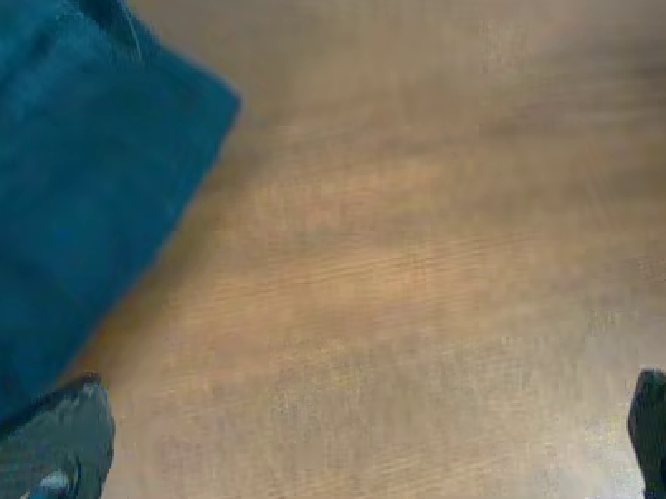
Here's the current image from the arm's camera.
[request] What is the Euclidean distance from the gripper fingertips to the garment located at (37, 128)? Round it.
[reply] ~17 cm
